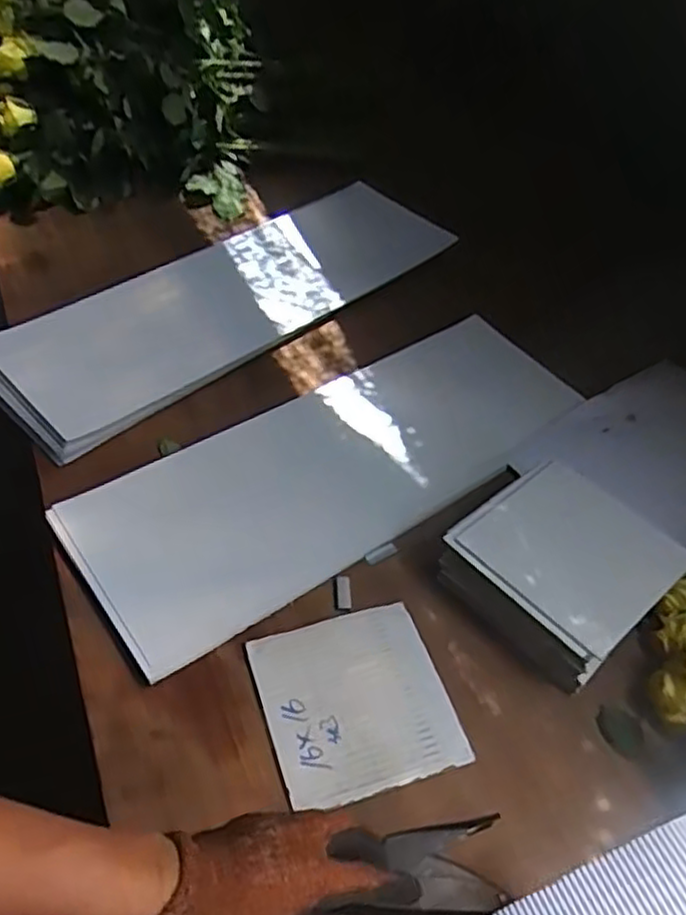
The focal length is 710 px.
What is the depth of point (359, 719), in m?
0.604
